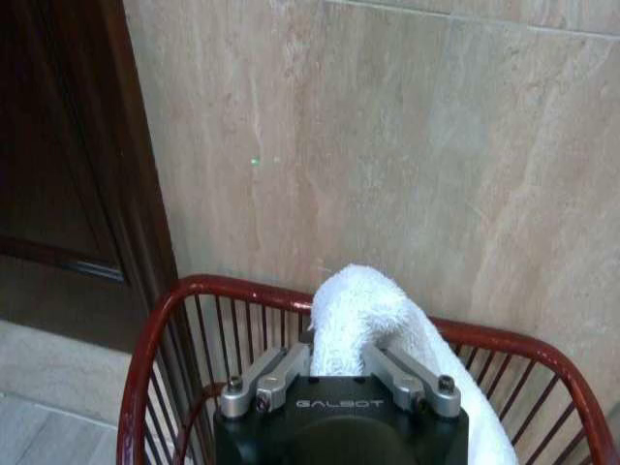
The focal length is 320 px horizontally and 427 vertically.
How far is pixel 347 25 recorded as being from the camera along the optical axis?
0.677 feet

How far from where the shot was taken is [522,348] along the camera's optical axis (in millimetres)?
270

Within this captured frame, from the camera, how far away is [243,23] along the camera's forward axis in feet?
0.72

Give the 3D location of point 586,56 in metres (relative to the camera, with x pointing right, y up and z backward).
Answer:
(0.164, 0.081, -0.188)

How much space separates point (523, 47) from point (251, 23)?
0.575 feet

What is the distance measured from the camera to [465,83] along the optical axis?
0.679 feet

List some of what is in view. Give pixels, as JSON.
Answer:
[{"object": "towel", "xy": [360, 303]}]

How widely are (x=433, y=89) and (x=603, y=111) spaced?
103mm

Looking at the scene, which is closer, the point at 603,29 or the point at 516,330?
the point at 603,29

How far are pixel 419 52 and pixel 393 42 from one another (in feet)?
0.06

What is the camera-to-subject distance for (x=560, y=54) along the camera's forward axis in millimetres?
190

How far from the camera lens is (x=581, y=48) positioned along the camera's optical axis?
187 millimetres

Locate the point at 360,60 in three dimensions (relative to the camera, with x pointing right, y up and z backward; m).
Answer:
(0.033, 0.089, -0.214)

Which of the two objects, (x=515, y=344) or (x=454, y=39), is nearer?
(x=454, y=39)

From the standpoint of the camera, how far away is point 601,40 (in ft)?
0.60

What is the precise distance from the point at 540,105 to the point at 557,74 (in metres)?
0.01

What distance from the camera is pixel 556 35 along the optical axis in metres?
0.19
